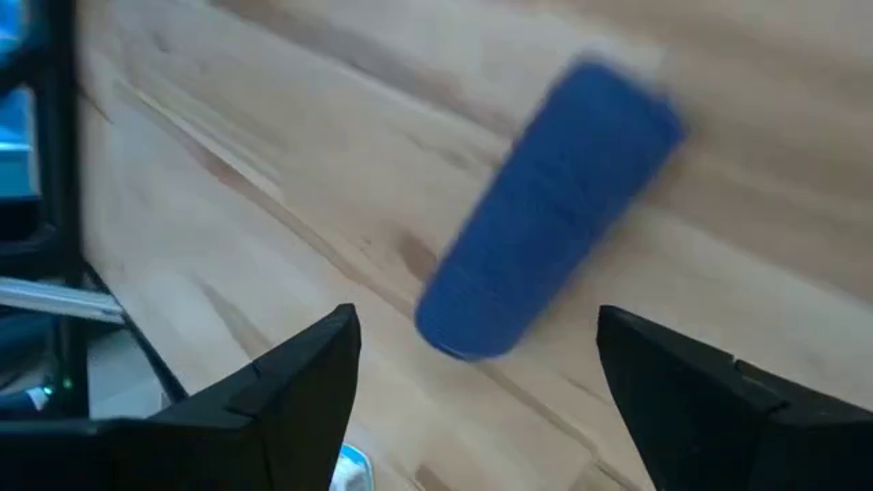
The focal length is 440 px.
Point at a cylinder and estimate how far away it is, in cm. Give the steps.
Pixel: (547, 205)
Edge pixels: (439, 349), (638, 84)
Apparent size = √((638 − 439)² + (349 − 84)²) = 331 px
Real size ≈ 10.3 cm
Depth = focal length × real size ÷ apparent size = 440 × 10.3 ÷ 331 = 13.7 cm
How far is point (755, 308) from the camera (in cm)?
13.1
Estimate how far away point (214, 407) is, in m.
0.060
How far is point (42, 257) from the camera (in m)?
0.485
